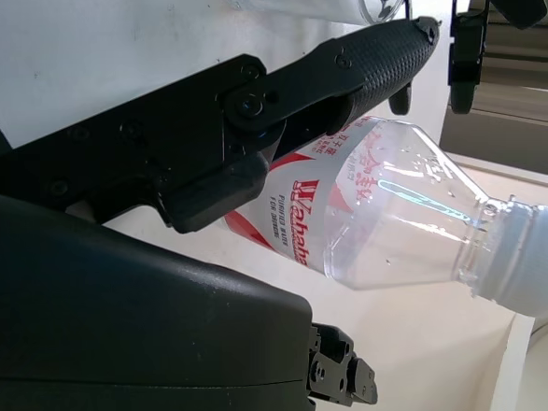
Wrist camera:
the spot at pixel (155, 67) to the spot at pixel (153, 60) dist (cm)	0.3
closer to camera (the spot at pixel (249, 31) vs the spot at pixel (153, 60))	spot at pixel (153, 60)
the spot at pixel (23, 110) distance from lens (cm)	13.5
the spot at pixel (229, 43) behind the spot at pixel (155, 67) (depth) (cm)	3.3
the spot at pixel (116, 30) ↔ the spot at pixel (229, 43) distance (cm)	7.0
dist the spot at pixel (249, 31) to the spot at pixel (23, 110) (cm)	13.2
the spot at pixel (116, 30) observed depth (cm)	15.3
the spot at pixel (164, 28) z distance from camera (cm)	17.1
